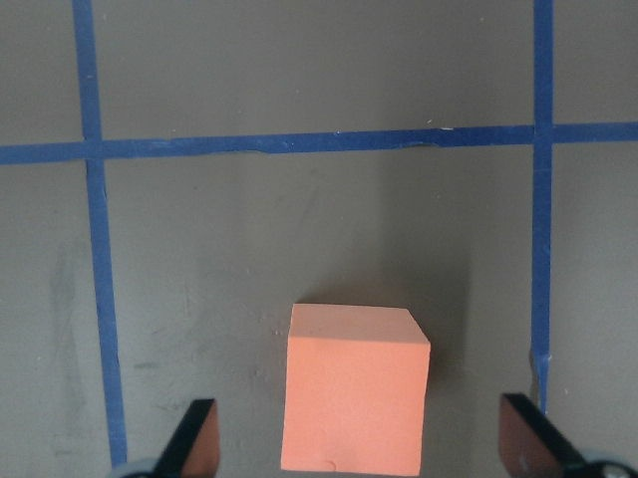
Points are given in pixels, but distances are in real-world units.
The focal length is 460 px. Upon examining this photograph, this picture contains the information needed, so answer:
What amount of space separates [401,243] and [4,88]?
0.22m

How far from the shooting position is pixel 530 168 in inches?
9.49

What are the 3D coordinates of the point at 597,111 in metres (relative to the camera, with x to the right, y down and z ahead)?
(0.143, -0.067, 0.237)

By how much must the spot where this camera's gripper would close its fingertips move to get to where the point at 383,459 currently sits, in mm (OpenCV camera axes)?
(15, 35, 36)

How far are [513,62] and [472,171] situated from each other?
59 mm

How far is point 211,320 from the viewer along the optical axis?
0.25 metres

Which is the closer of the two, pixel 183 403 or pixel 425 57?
pixel 425 57

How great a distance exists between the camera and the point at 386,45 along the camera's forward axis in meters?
0.23

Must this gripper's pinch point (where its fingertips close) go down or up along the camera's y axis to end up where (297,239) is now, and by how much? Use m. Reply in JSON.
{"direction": "up", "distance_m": 0.058}

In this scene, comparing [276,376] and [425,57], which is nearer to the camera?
[425,57]

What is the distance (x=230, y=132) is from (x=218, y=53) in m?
0.04

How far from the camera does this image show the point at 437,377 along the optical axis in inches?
10.03

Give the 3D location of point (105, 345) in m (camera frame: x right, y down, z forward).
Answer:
(-0.119, 0.058, 0.255)

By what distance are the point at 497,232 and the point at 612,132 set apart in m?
0.08

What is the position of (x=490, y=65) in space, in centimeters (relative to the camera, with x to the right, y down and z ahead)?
(8.7, -9.0, 23.5)

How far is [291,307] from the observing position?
25.1cm

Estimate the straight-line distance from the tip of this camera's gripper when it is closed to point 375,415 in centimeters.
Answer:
3.8

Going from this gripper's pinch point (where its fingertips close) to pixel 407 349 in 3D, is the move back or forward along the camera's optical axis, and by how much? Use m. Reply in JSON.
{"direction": "forward", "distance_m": 0.030}

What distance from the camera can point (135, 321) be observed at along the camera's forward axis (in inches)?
9.96

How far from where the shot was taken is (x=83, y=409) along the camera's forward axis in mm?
259

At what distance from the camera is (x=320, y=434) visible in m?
0.20

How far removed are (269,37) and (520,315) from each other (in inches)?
7.77

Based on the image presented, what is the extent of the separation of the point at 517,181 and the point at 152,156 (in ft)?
0.63

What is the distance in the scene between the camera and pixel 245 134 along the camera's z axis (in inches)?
9.47
